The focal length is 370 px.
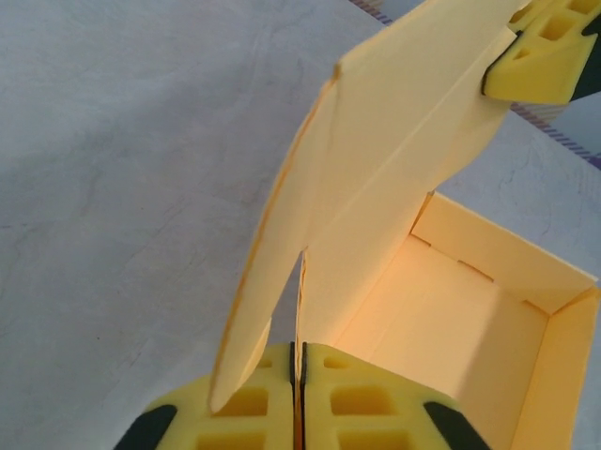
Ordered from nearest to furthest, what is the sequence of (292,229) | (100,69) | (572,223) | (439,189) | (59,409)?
(292,229) → (59,409) → (100,69) → (439,189) → (572,223)

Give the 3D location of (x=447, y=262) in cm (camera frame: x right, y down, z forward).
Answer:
(10.9, 2.6, 26.3)

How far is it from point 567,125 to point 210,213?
620 mm

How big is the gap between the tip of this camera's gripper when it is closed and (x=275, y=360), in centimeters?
1.6

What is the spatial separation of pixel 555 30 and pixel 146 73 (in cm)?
31.4

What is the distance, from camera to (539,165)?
1.593 feet

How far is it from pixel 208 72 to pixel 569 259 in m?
0.424

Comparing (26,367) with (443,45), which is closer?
(443,45)

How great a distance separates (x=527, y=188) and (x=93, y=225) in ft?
1.512

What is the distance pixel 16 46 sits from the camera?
30.5cm

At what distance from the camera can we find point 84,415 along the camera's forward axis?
0.590 ft

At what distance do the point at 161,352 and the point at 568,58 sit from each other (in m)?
0.241

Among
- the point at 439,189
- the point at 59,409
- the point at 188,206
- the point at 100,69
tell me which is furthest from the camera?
the point at 439,189

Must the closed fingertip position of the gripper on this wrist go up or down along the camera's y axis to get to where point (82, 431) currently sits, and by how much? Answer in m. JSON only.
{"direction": "down", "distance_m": 0.064}

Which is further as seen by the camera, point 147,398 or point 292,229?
point 147,398

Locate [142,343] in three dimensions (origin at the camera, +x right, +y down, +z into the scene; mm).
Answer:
(-86, 66, 207)

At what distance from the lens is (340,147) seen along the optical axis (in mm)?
65

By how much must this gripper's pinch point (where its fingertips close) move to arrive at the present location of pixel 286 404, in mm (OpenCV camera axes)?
(-2, -5, -30)

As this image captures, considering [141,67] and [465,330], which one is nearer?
[465,330]

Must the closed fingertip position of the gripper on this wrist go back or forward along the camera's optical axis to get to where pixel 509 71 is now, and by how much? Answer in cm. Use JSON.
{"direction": "forward", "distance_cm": 6.4}

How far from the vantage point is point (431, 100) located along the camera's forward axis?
104 mm

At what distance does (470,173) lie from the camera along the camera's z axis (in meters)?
0.418

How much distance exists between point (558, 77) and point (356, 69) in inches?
5.78

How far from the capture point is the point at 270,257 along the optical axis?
57 millimetres

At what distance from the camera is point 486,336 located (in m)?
0.219

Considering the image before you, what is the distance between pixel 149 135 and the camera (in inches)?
11.69

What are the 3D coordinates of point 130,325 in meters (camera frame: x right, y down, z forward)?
(-0.094, 0.057, 0.211)
